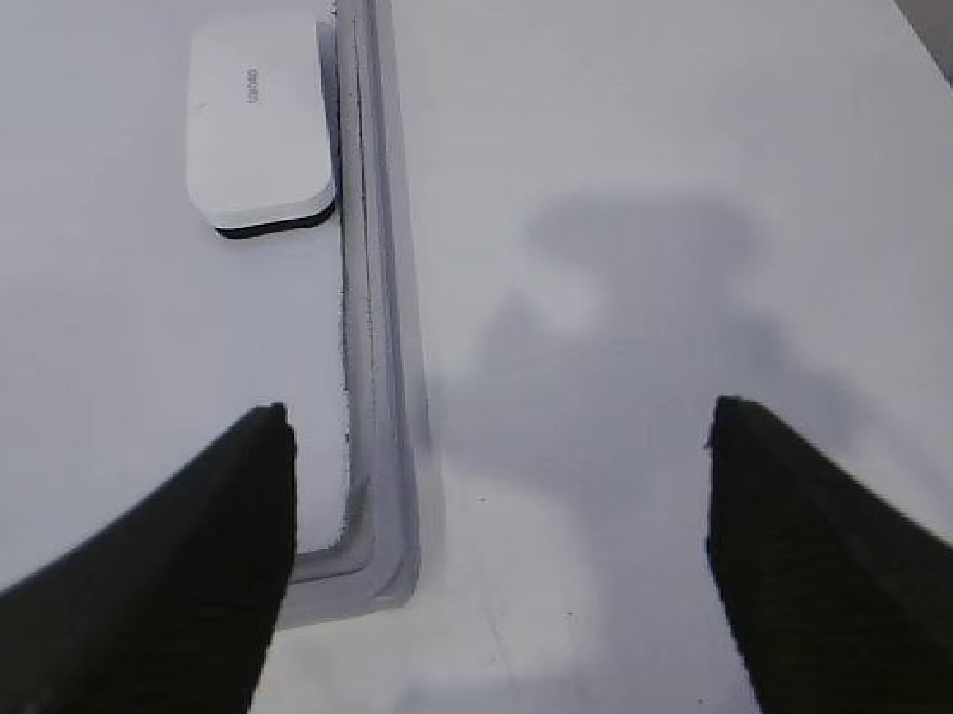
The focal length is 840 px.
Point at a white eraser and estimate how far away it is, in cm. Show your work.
Position in the image: (260, 177)
Edge pixels: (188, 132), (326, 116)
Size in pixels = sqrt((326 - 188)**2 + (132 - 116)**2) = 139 px
True size ~ 6.2 cm
Depth = focal length * true size / size in pixels = 840 * 6.2 / 139 = 37.5 cm
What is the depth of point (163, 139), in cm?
42.8
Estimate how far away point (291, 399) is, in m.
0.339
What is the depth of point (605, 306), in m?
0.371
